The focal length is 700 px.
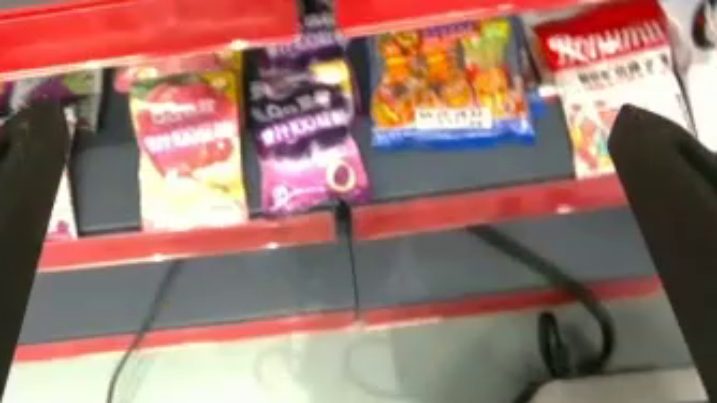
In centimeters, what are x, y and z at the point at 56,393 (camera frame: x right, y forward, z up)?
(-49.2, 112.0, -31.3)

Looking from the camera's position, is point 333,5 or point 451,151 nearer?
point 333,5

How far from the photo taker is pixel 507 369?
3.763 ft

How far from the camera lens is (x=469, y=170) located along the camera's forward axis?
0.720 meters

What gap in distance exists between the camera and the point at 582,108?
2.353 feet

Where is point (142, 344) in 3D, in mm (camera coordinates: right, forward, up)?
(-339, 1088, -224)

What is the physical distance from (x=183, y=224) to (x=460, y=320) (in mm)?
586

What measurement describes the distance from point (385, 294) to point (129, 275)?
39.8 cm

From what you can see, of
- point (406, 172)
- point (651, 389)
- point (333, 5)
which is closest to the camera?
point (333, 5)

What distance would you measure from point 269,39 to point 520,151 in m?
0.430

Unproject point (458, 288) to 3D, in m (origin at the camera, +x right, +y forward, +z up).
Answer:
(0.147, 1.096, -0.131)

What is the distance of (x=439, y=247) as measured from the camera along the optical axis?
110.6 centimetres

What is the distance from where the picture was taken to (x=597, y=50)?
713 mm

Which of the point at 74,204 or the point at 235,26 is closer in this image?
the point at 235,26

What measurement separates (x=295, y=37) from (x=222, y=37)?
0.037 m

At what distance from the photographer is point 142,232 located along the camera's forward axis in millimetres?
715

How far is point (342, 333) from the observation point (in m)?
1.150

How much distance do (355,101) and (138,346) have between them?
0.589m

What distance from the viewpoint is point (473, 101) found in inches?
27.91

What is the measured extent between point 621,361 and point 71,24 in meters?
1.032

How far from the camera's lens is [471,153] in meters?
0.722

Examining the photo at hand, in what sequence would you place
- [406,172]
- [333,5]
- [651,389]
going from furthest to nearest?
1. [651,389]
2. [406,172]
3. [333,5]

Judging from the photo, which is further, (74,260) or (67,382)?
(67,382)
